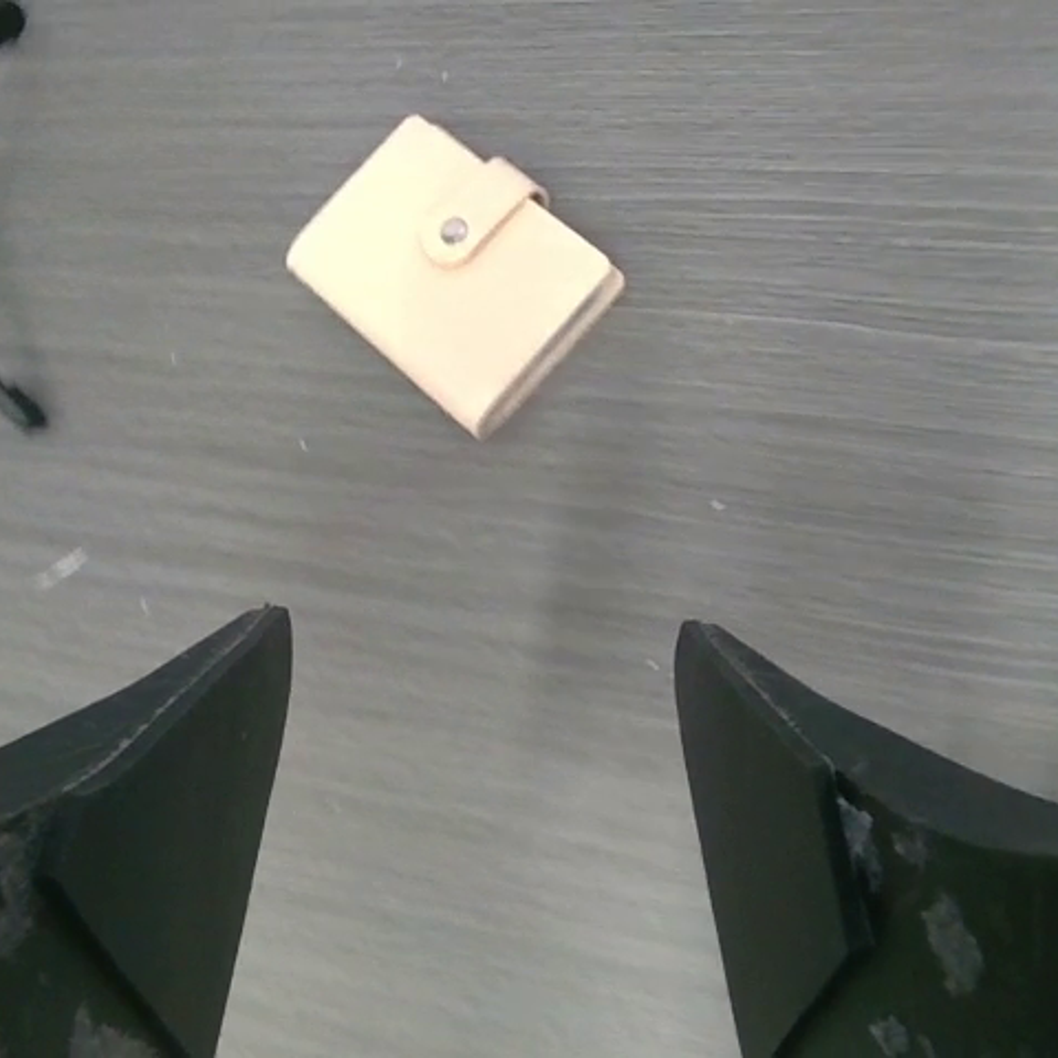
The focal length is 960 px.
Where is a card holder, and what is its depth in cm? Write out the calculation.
Position in the image: (437, 254)
Edge pixels: (379, 352), (531, 183)
Span in pixels = √((531 − 379)² + (352 − 183)²) = 227 px
True span ≈ 8.1 cm
Depth = focal length × true span / span in pixels = 960 × 8.1 / 227 = 34.3 cm
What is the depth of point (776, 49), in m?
0.343
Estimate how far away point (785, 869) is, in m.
0.095
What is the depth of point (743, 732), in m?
0.109
